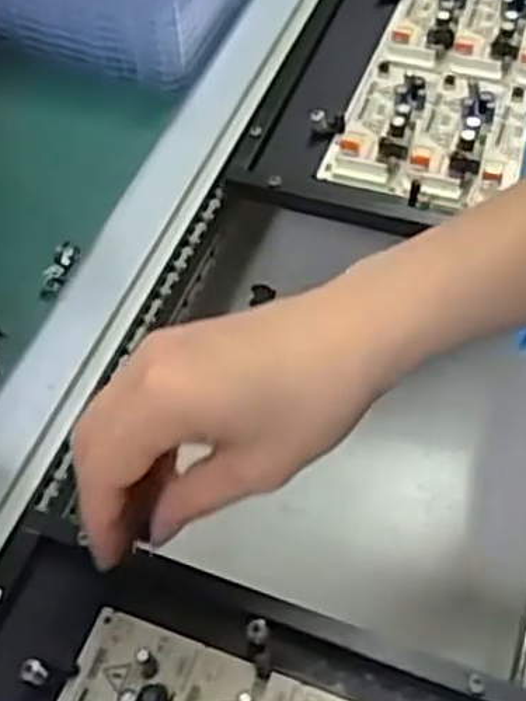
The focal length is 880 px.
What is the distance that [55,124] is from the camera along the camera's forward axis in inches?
21.50

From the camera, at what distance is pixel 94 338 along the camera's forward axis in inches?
17.72

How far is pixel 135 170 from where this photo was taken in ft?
1.71

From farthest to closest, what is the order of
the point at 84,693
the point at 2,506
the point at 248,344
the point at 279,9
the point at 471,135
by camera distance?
the point at 279,9 → the point at 471,135 → the point at 2,506 → the point at 84,693 → the point at 248,344

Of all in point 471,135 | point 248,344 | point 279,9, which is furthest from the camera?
point 279,9

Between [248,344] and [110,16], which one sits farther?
[110,16]

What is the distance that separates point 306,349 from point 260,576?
21.4cm

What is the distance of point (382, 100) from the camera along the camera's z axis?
0.53 m

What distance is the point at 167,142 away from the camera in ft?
1.76

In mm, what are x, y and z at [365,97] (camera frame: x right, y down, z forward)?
(63, -157, 535)

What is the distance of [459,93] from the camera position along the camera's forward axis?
0.52 meters

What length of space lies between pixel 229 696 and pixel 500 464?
0.23 metres

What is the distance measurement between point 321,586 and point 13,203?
0.28 m

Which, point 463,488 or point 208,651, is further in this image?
point 463,488

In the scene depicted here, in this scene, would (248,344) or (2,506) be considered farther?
(2,506)

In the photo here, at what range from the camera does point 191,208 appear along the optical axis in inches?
19.90

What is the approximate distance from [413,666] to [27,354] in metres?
0.24

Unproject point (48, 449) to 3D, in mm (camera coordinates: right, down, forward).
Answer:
(-101, 46, 418)

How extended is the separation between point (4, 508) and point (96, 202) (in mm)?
190

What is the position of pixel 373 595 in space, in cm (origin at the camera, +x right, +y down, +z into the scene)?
(6.1, 13.3, 48.6)

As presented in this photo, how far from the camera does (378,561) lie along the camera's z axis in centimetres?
48.9

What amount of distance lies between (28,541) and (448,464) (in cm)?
24.5

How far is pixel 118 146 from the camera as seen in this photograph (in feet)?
1.75
